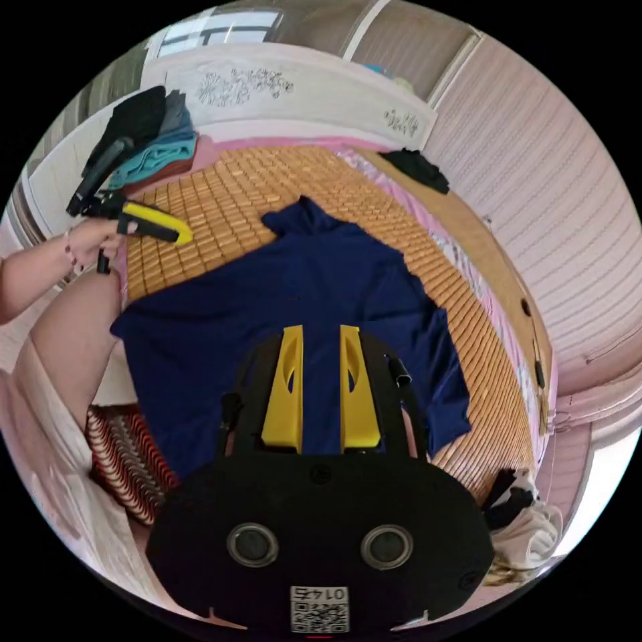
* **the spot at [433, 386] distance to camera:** 379 millimetres.
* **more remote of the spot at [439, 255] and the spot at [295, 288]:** The spot at [439, 255].
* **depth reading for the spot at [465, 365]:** 434 millimetres.
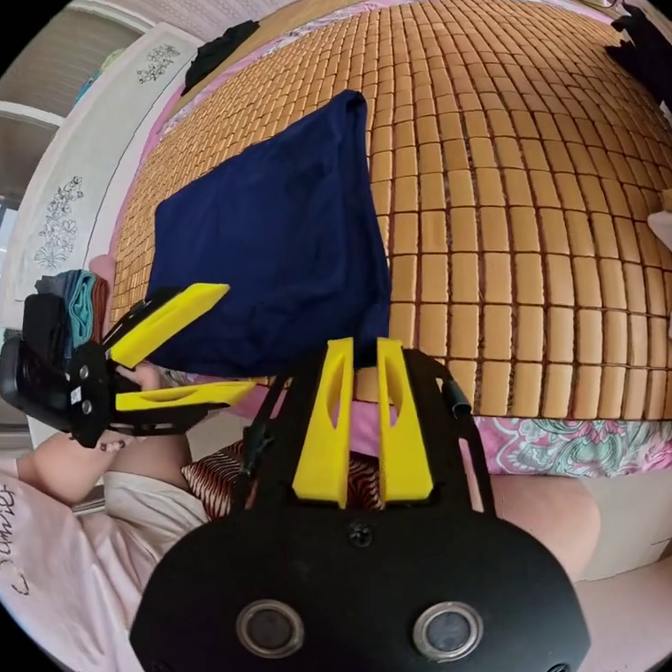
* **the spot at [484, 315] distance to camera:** 179 millimetres.
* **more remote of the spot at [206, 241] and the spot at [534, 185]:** The spot at [206, 241].
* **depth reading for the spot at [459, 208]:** 193 millimetres.
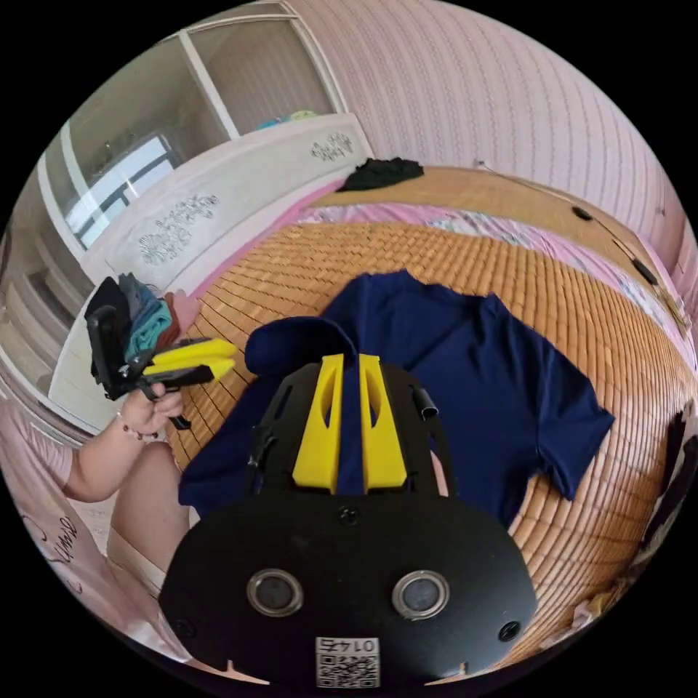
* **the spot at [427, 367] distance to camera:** 313 millimetres.
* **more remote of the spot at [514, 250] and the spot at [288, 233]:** The spot at [288, 233].
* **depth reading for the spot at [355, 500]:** 47 millimetres.
